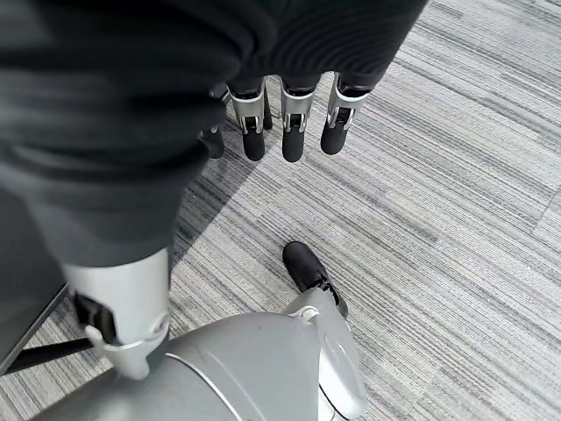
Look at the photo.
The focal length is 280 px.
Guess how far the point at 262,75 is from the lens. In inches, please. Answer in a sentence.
In this image, the depth of the point at 262,75 is roughly 3.3 inches.

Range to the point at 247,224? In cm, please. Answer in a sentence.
The point at 247,224 sits 65.6 centimeters from the camera.

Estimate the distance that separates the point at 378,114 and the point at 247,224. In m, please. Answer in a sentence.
The real-world distance between the point at 378,114 and the point at 247,224 is approximately 0.415 meters.

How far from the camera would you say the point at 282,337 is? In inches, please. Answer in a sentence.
The point at 282,337 lies at roughly 7.7 inches from the camera.

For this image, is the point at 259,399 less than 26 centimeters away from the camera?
yep

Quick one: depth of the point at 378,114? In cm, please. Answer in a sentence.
The camera is separated from the point at 378,114 by 67.3 centimeters.

